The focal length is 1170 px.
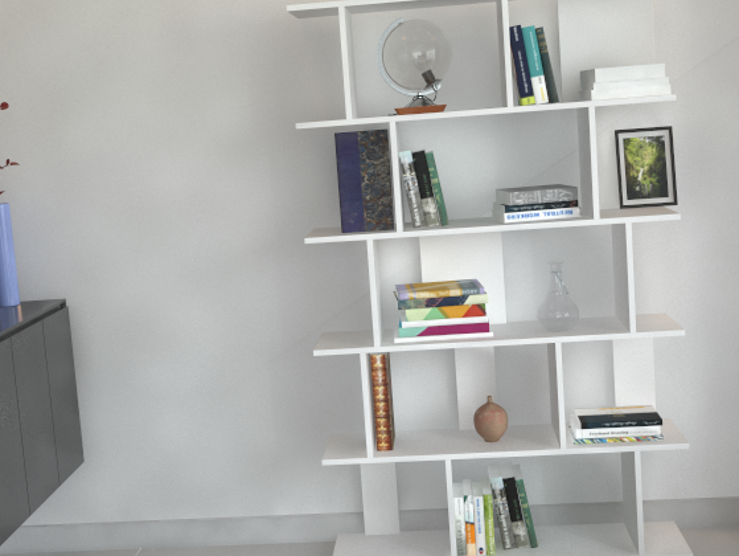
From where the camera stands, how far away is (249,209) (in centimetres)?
396

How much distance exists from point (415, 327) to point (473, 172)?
0.58 metres

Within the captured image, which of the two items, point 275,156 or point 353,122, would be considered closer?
point 353,122

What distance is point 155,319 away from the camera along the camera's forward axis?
13.2 ft

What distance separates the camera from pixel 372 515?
405 cm

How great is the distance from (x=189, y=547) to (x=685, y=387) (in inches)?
71.0

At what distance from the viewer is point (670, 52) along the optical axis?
3.81m

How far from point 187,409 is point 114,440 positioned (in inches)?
11.3

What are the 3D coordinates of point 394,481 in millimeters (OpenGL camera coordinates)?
(85, -698, -4033)

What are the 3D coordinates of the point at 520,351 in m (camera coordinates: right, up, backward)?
(0.51, -0.25, -3.98)

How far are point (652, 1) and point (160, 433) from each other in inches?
86.5

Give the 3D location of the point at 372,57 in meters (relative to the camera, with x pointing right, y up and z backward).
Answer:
(0.01, 0.73, -3.87)

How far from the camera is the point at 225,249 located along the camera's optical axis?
157 inches

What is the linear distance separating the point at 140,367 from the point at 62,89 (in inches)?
39.1

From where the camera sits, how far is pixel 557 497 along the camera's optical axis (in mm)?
4045

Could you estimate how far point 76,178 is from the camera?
3976 mm

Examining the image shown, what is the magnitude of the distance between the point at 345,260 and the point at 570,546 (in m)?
1.20

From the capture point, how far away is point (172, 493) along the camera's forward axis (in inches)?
162

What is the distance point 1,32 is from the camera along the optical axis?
12.9ft
